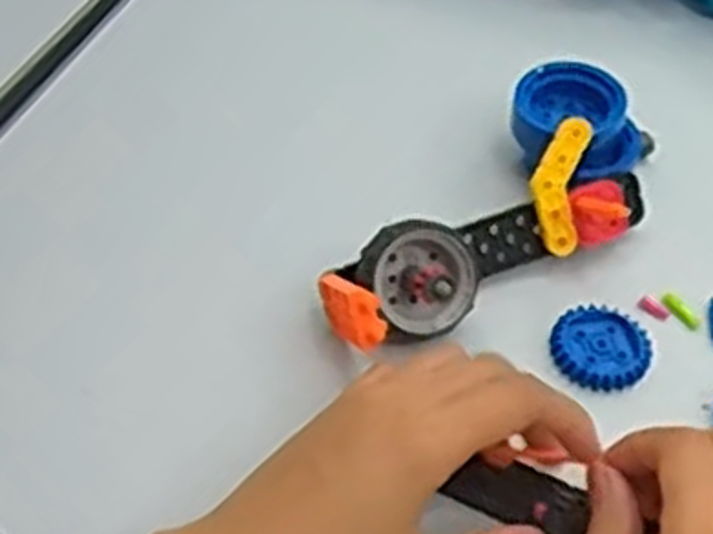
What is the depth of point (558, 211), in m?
0.491
